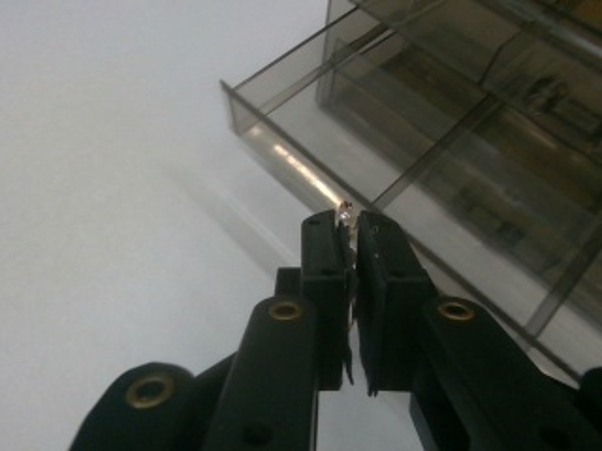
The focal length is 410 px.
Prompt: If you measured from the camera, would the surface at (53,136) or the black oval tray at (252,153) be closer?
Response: I can't find the black oval tray in this picture.

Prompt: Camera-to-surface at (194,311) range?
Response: 183mm, roughly.

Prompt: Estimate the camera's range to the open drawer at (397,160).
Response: About 226mm.

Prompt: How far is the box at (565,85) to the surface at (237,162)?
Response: My estimate is 153mm.

